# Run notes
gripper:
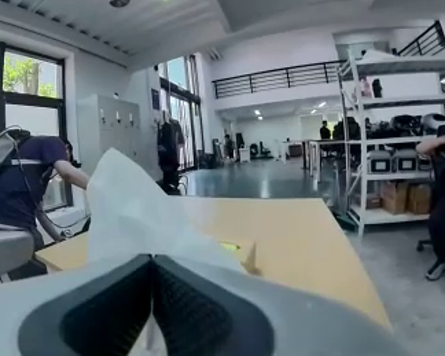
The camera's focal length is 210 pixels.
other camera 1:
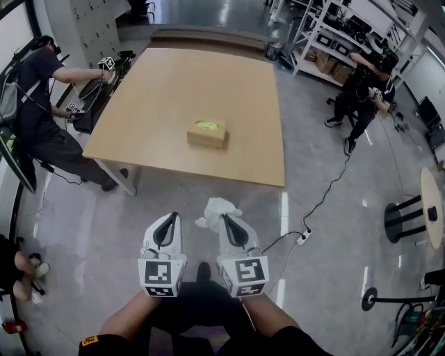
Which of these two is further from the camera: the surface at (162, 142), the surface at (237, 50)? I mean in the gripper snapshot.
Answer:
the surface at (237, 50)
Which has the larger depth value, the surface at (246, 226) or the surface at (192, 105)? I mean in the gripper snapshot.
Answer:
the surface at (192, 105)
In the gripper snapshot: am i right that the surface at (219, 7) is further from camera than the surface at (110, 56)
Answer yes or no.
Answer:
no
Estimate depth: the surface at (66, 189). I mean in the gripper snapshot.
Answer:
2.20 metres
